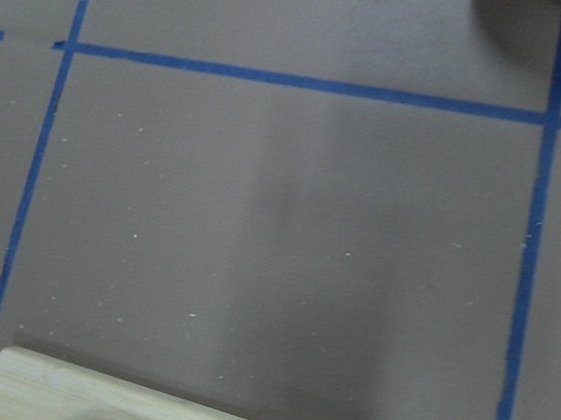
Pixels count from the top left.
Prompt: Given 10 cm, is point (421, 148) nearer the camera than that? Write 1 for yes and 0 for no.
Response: 0

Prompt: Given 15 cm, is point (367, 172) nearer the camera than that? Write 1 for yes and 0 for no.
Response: 0

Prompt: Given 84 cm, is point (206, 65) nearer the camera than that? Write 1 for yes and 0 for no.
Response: 1

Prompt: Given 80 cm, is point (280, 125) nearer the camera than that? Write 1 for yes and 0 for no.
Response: 1

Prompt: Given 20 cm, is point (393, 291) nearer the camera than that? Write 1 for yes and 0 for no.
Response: 0

